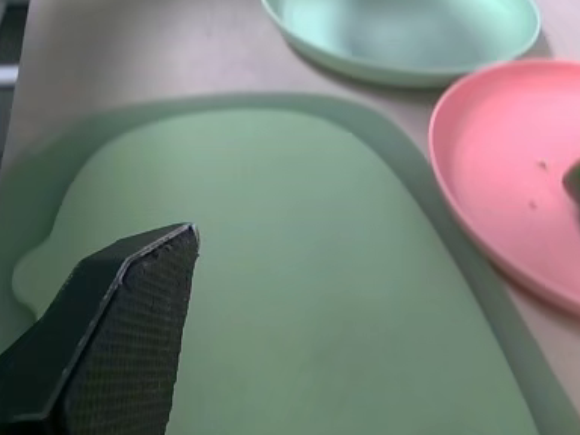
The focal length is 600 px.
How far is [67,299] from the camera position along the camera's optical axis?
0.073 m

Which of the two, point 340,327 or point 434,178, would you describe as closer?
point 340,327

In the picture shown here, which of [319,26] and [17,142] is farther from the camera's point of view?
[319,26]

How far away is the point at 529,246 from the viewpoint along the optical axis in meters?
0.271

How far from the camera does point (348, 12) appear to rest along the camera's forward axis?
1.387 ft

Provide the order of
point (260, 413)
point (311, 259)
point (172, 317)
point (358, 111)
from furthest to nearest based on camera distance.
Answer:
1. point (358, 111)
2. point (311, 259)
3. point (260, 413)
4. point (172, 317)

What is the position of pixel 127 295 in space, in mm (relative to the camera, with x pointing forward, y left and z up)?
(74, 19, -9)

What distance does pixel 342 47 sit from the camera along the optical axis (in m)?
0.387

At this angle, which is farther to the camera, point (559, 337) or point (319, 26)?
point (319, 26)

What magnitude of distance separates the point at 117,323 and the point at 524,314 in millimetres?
218

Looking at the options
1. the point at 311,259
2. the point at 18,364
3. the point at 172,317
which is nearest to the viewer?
the point at 18,364

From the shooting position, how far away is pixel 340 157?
0.313 metres

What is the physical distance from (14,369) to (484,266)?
0.232 metres

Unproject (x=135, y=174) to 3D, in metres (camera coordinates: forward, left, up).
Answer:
(0.299, 0.075, 0.021)

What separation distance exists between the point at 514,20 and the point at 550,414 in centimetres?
29.0

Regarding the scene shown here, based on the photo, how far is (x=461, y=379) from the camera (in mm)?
228

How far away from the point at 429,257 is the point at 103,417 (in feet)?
0.711

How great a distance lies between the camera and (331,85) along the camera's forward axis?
36.0cm

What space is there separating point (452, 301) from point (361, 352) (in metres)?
0.048

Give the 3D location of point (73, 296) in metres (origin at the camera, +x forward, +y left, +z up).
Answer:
(0.074, 0.026, -0.009)

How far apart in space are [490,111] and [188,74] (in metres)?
0.182

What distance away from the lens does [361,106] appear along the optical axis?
0.346 metres

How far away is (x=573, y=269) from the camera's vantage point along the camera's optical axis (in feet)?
0.858
